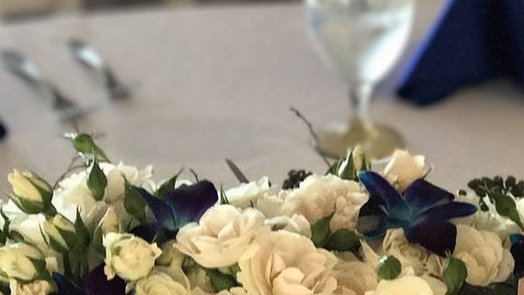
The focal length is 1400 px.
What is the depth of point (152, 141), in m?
1.27
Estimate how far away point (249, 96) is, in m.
1.36
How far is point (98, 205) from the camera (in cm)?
81.5
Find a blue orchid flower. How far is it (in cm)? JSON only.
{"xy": [413, 212], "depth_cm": 79.7}
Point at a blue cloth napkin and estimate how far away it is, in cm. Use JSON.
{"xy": [493, 47], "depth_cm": 136.9}
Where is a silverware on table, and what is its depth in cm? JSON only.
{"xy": [42, 85], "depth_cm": 136.7}
